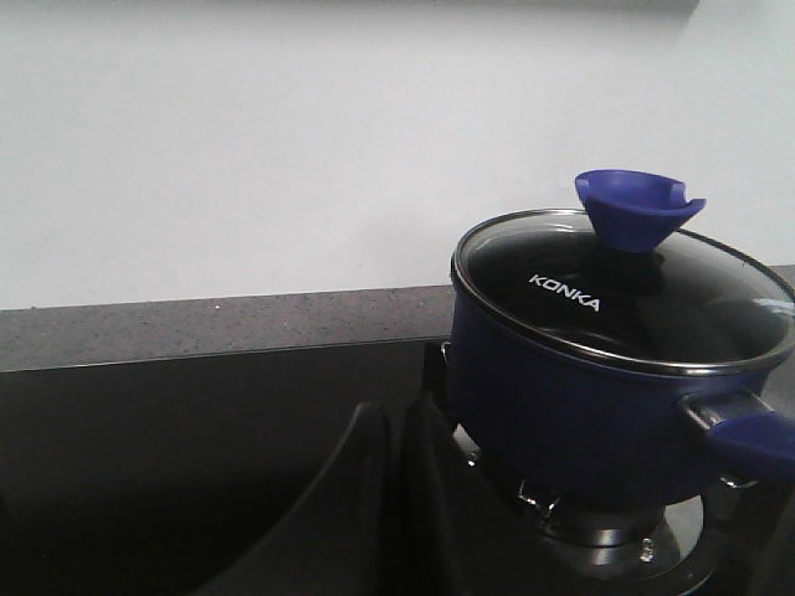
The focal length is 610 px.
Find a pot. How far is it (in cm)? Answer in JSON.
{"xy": [619, 340], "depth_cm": 25.3}
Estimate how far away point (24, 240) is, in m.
0.50
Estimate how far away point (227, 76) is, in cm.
48.1
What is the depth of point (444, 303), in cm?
56.8
